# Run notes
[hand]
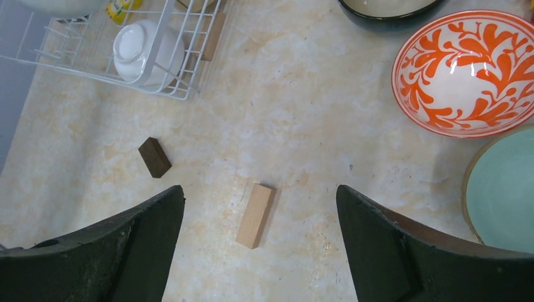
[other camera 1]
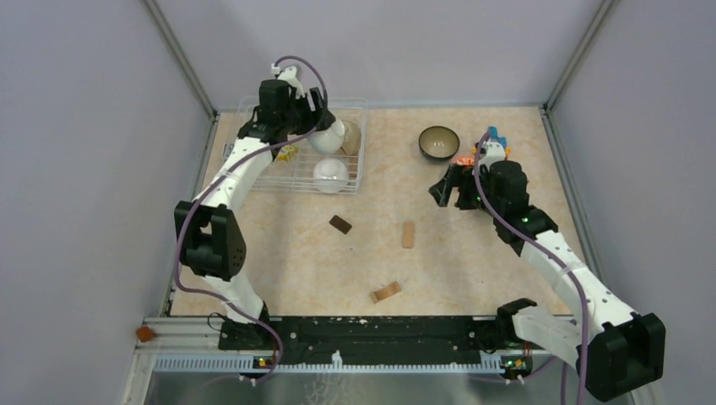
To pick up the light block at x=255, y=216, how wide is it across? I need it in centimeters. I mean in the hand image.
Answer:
2.9cm
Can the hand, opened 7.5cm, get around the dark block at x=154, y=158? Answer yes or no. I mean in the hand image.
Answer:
yes
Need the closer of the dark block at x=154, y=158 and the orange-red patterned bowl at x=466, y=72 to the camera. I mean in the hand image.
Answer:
the orange-red patterned bowl
